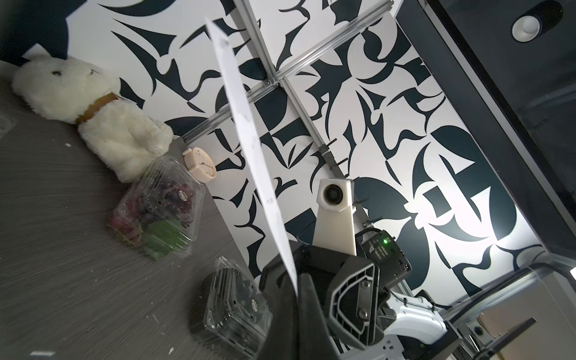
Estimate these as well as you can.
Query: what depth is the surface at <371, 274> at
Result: Around 172mm.
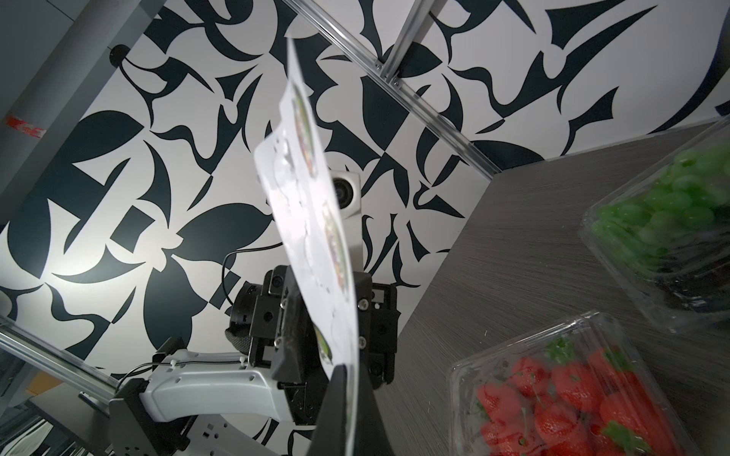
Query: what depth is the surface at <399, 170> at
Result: Around 733mm.
